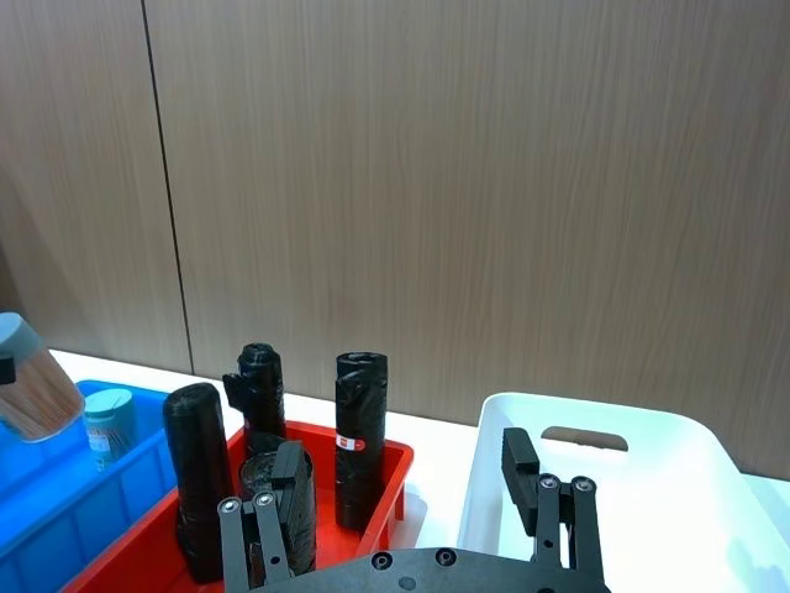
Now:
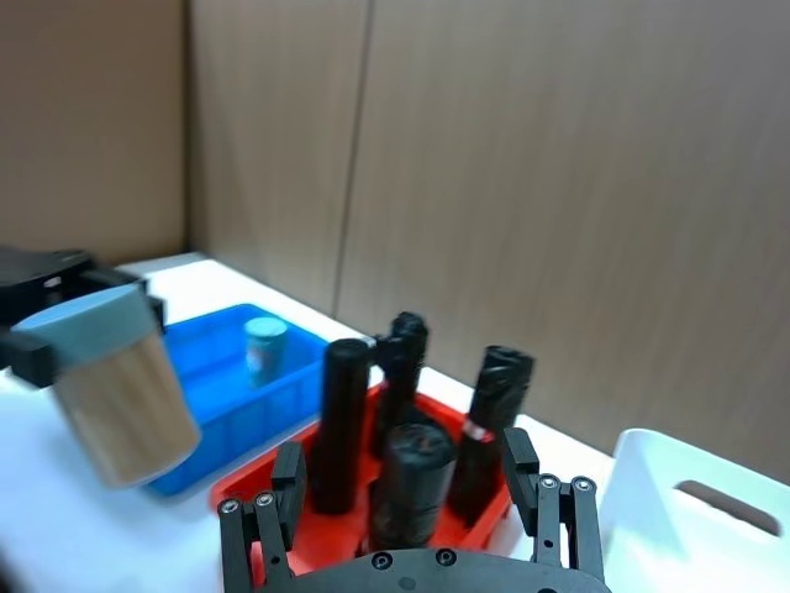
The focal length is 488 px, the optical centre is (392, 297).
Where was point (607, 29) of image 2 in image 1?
[381, 40]
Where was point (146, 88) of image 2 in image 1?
out of view
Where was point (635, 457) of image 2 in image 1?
[498, 420]
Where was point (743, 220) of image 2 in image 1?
[534, 188]
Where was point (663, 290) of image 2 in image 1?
[490, 265]
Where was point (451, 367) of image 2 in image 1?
[324, 389]
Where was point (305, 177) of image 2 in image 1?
[124, 233]
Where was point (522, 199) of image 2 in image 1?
[347, 209]
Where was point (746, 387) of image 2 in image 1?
[576, 332]
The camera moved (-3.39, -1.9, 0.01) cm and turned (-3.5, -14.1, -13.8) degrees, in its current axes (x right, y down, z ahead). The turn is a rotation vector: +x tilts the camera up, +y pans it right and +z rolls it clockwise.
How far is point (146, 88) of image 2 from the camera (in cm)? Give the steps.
Match in image 1: out of view, so can't triangulate
Estimated depth ≈ 80.4 cm
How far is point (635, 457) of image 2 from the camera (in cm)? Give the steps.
Match in image 1: (498, 420)
Lens distortion: small
Without the rotation = (498, 420) rotated by (3.5, 14.1, 13.8) degrees = (597, 435)
Shift in x = 597 - 635 = -38 px
Pixels from centre = 597 - 392 = 205 px
Depth = (focal length * move right - pixels from centre * move ahead) / shift = (488 * (-3.39) - 205 * 0.01) / (-38) = (-1654.32 - 2.05) / (-38) = -1656.37 / (-38) = 43.6 cm
